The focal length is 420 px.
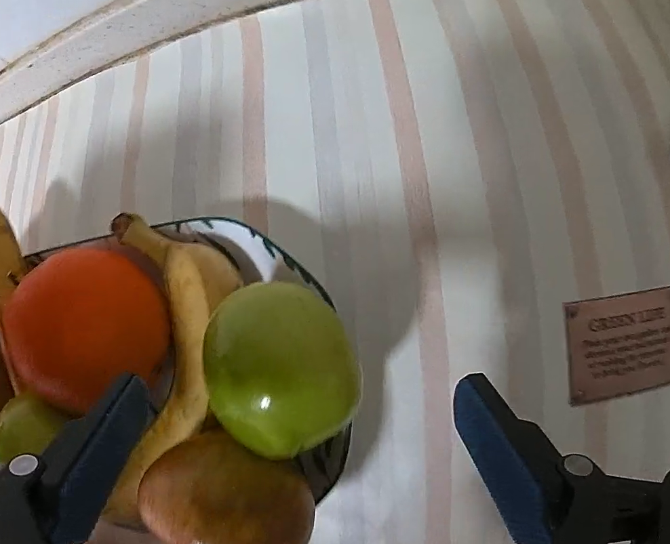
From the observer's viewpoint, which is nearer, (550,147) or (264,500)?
(264,500)

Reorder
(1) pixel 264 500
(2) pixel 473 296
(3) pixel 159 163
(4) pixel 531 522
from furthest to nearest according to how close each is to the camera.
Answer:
(3) pixel 159 163, (2) pixel 473 296, (1) pixel 264 500, (4) pixel 531 522

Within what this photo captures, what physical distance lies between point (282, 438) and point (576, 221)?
0.531 feet

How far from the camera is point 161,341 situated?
0.521 feet

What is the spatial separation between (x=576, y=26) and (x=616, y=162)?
90 mm

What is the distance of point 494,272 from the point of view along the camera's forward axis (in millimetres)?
183

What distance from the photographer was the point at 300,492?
0.130 meters

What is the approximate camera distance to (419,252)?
191 mm

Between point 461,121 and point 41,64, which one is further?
point 41,64

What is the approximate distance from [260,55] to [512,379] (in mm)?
223

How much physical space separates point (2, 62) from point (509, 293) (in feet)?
1.277

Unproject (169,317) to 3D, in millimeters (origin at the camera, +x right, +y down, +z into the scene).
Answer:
(-69, 19, 165)

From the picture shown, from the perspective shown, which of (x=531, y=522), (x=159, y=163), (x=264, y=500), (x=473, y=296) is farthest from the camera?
(x=159, y=163)

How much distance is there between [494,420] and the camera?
0.089 meters

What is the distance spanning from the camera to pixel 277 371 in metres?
0.123

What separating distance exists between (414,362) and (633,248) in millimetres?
125

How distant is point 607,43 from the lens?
183 millimetres

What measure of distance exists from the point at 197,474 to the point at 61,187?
232 millimetres

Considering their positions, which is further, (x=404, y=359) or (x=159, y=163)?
(x=159, y=163)

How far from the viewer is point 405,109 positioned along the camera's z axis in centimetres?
20.2

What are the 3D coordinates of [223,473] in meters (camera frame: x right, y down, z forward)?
(-0.035, 0.066, 0.121)

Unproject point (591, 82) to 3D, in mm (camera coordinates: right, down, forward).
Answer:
(145, -103, 183)

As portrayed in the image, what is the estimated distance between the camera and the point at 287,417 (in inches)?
4.84
